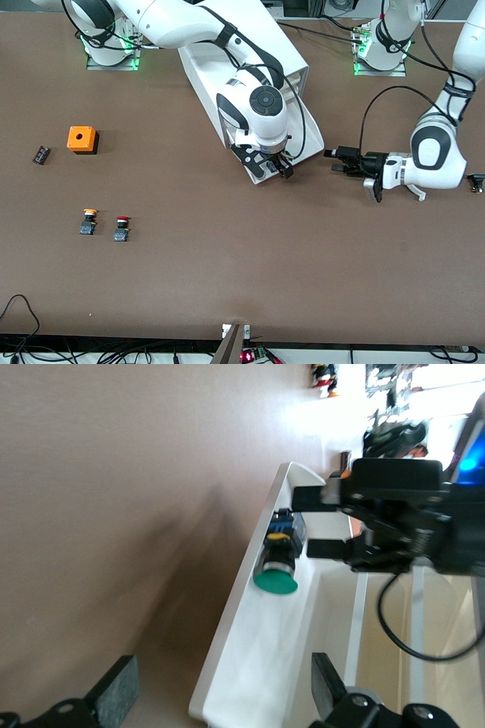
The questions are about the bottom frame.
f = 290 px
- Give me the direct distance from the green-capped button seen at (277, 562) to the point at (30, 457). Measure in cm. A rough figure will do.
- Straight line: 18 cm.
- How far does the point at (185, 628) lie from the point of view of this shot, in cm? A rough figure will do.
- Roughly 31 cm.
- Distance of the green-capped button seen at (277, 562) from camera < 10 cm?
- No
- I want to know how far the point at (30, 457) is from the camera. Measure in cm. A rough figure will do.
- About 17 cm.
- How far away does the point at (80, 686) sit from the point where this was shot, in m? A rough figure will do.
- 0.21 m or so.
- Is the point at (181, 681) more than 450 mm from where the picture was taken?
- No
